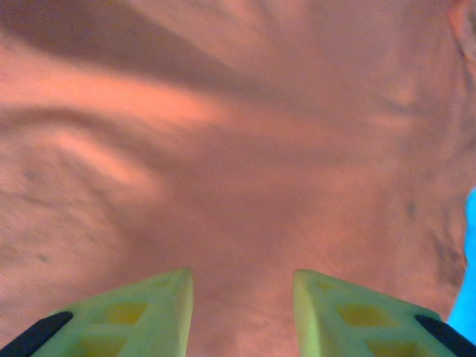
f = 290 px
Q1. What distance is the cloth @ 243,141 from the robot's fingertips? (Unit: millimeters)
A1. Estimated at 143 mm.

